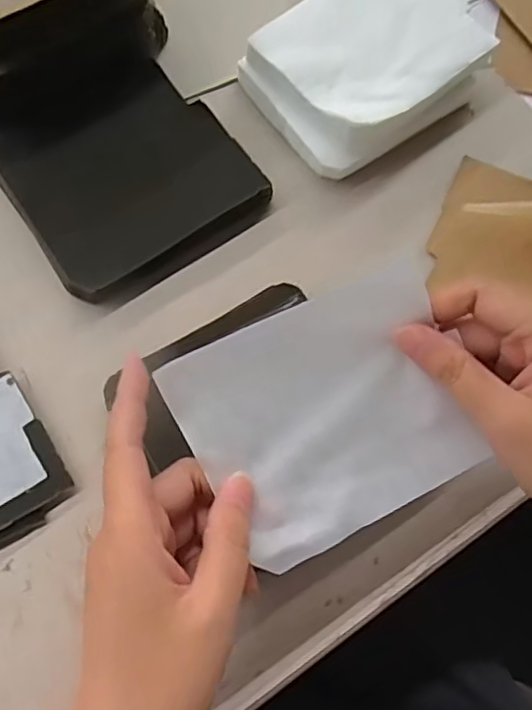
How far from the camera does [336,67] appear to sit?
1.271 ft

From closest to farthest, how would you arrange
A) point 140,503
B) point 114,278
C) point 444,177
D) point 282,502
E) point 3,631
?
point 140,503
point 282,502
point 3,631
point 114,278
point 444,177

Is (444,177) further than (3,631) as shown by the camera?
Yes

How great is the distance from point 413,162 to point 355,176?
4.3 cm

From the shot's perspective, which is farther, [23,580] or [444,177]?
[444,177]

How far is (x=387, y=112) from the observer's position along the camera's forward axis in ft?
1.21

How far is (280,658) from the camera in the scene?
31.6 centimetres

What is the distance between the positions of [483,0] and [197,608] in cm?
45.4

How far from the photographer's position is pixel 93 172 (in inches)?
15.27

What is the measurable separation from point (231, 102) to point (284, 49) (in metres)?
0.05

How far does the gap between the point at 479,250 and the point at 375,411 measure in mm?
157

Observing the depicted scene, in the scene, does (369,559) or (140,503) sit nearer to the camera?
(140,503)

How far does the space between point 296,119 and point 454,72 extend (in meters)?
0.10

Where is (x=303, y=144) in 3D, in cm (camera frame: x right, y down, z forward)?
(2.4, -13.6, 39.8)

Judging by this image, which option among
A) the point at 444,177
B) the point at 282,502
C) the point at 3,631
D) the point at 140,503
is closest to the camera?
the point at 140,503

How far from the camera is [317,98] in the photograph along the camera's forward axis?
0.38 metres

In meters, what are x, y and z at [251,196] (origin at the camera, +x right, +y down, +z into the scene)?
(-0.009, -0.099, 0.387)

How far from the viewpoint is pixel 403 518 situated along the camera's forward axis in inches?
13.11

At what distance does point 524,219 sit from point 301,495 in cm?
23.2

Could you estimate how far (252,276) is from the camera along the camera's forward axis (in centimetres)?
38.7

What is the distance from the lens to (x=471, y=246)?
0.39 meters

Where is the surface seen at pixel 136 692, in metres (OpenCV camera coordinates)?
(-0.046, 0.121, 0.221)

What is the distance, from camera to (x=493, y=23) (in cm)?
44.6
